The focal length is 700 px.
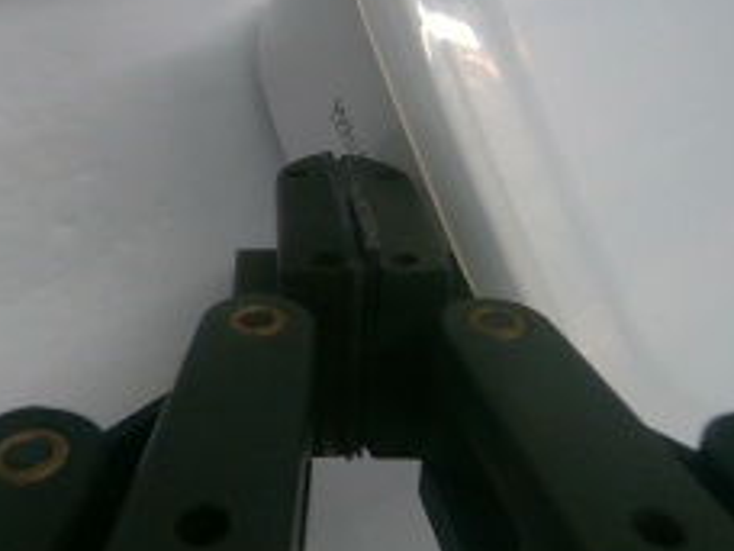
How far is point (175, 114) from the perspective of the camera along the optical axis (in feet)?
0.43

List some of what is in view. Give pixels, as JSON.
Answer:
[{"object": "white container", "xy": [642, 117]}]

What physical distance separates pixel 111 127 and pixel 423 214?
0.217ft

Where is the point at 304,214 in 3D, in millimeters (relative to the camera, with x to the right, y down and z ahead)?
(-9, -8, 92)

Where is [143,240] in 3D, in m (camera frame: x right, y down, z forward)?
(-0.041, -0.007, 0.125)

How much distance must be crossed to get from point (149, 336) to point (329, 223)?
0.05 metres

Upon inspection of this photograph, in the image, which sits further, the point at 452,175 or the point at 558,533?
the point at 452,175

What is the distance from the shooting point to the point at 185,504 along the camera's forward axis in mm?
54

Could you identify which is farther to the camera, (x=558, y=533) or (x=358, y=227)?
(x=358, y=227)

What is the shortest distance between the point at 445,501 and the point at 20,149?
0.09 meters

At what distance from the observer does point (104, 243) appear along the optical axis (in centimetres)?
12.2

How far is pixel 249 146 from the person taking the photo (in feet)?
0.45

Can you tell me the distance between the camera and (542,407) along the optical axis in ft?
0.22

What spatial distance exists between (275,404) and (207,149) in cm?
8.0

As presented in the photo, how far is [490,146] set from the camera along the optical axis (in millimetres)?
88

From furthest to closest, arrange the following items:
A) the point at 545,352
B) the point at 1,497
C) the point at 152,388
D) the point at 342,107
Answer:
the point at 152,388
the point at 342,107
the point at 545,352
the point at 1,497

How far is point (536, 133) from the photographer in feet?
0.30

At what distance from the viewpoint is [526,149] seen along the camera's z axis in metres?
0.09
